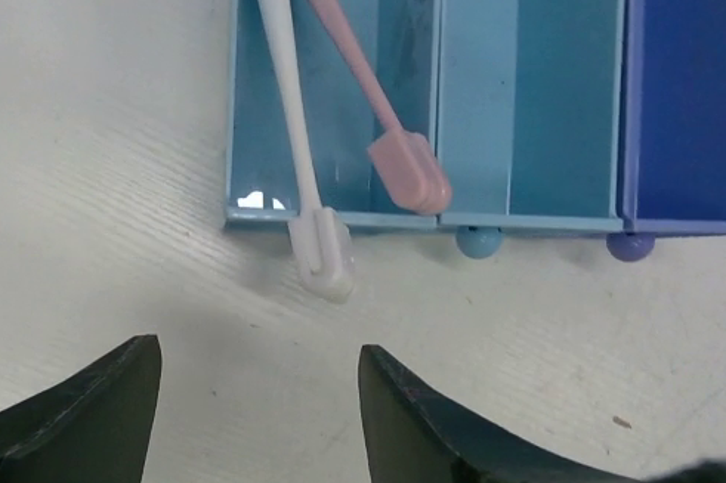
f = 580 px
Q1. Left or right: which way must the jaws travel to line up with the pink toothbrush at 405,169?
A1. Right

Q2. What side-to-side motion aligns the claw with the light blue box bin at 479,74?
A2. Right by 10.1 cm

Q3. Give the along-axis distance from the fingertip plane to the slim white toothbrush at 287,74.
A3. 10.7 cm

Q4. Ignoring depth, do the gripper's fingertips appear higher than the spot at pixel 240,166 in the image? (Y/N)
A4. N

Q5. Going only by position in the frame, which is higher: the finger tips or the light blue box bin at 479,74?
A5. The light blue box bin at 479,74

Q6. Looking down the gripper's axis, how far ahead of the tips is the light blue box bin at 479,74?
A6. 17.9 cm

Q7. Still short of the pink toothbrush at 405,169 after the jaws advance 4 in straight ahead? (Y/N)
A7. N

